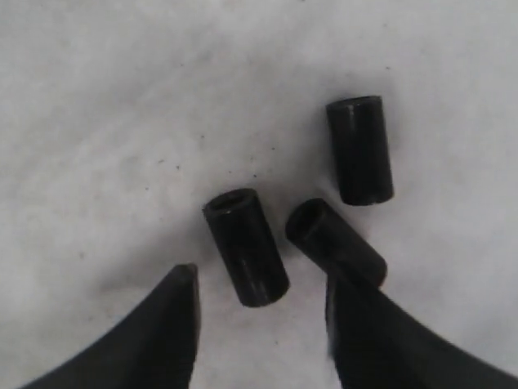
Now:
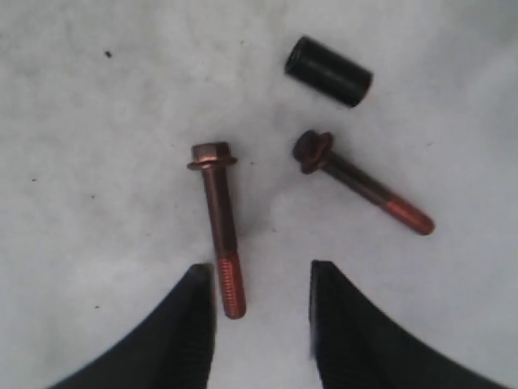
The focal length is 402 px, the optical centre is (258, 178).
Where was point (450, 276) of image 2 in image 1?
out of view
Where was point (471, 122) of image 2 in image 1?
hidden
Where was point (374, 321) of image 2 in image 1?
on the gripper
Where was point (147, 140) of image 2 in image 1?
out of view
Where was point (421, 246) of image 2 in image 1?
out of view
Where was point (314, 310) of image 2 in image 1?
on the gripper
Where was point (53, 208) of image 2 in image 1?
out of view
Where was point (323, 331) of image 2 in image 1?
on the gripper
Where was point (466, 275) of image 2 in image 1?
out of view
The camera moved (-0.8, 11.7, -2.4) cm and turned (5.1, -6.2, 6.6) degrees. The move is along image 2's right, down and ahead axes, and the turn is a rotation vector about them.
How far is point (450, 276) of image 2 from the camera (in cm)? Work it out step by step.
Same point in image 1: out of view, so can't triangulate
Depth: about 18.3 cm
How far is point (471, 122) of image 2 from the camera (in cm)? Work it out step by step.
Same point in image 1: hidden, so can't triangulate
Depth: about 18.0 cm
